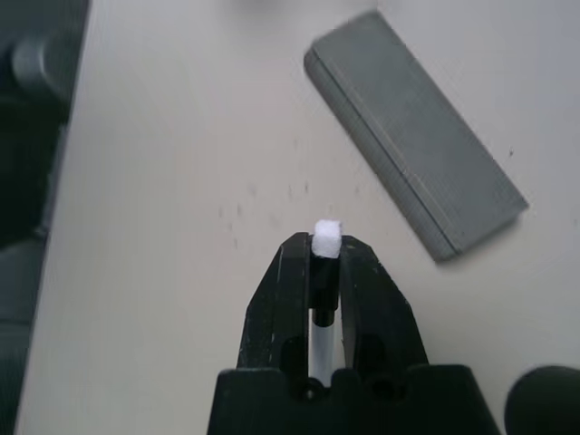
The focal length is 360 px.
Is the white pen seen at (325, 237) more than 20 centimeters from where the picture was taken?
Answer:
No
Distance from camera: which is greater, the point at (85, 302) or the point at (285, 255)?
Answer:
The point at (85, 302)
Which is closer to where the photo was taken from, the point at (517, 246) or the point at (294, 319)?
Answer:
The point at (294, 319)
The point at (363, 372) and the point at (195, 85): which is further from the camera?
Answer:
The point at (195, 85)
Is the point at (513, 53) more than 14 centimeters from where the picture was taken?
Answer:
Yes
How far is it from the point at (517, 246) over to the point at (285, 255)?
Answer:
17.6 centimeters
